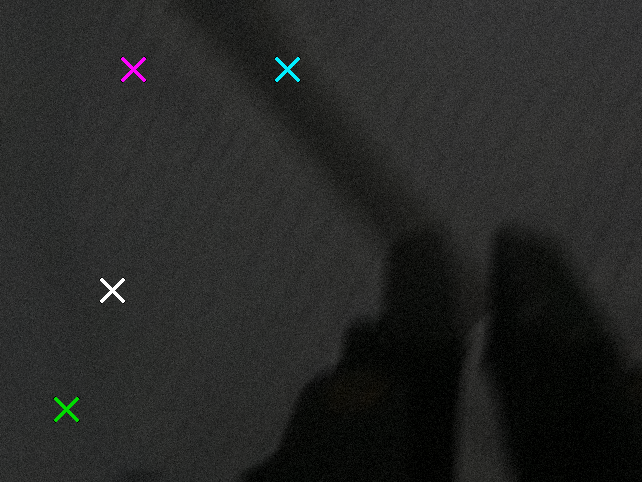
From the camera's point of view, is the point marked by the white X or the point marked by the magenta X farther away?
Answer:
point marked by the magenta X
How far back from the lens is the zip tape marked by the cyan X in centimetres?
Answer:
17.1
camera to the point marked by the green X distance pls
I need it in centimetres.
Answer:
15.9
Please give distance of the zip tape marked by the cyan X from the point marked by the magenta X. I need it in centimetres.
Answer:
4.1
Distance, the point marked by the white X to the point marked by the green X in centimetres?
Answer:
2.9
